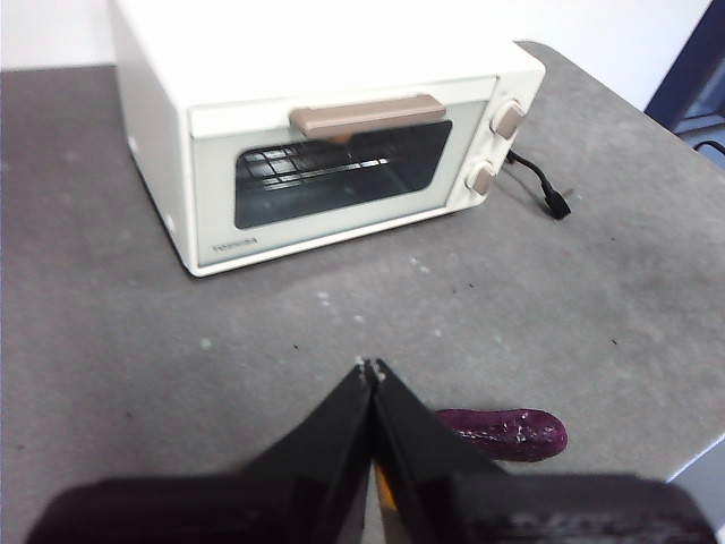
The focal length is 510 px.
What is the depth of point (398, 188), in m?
0.55
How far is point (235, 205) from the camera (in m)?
0.44
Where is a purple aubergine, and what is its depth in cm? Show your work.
Pixel: (510, 435)
Endpoints: (501, 411), (501, 459)
Span in the image = 459 - 411 = 48 px
Physical span ≈ 3.8 cm
Distance from the camera = focal length * physical span / span in the image = 510 * 3.8 / 48 = 40.4 cm
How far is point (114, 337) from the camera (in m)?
0.44
